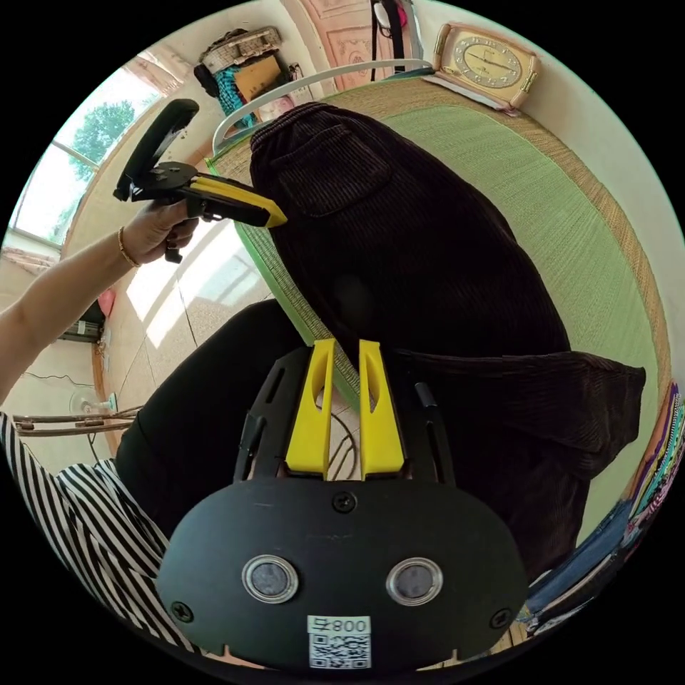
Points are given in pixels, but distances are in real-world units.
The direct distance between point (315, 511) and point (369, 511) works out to 1.5cm.
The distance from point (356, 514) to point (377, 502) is 0.7cm.
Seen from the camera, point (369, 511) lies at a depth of 4.2cm.
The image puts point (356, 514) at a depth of 4.2cm.
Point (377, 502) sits 4.4cm from the camera.
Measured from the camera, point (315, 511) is 4.2cm away.
